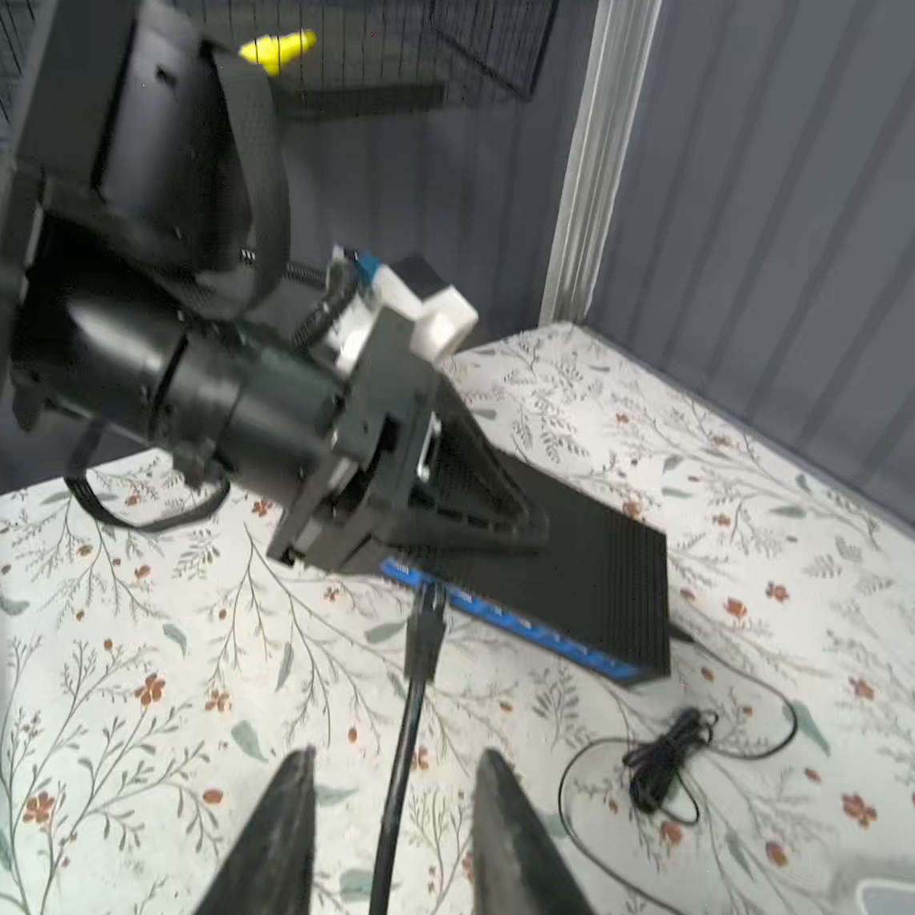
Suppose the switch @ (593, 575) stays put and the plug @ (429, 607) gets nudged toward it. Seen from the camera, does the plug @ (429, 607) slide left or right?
right
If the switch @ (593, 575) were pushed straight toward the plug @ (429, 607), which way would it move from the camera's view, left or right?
left
